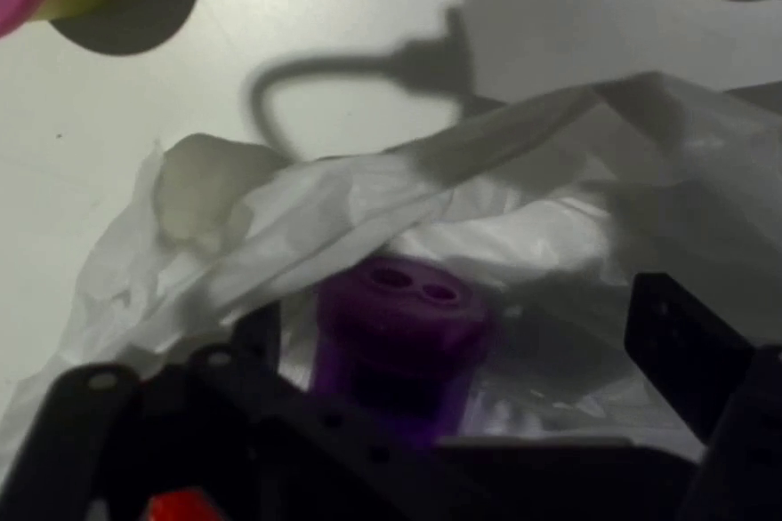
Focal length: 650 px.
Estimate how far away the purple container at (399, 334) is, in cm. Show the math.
Actual span ≈ 4.0 cm
Opposite edges: (316, 314), (472, 372)
Span in pixels = sqrt((472 - 316)^2 + (372 - 314)^2) = 166 px
Distance from the camera = focal length * actual span / span in pixels = 650 * 4.0 / 166 = 15.7 cm
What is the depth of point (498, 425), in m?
0.197
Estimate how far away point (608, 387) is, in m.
0.188
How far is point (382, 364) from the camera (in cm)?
15.3
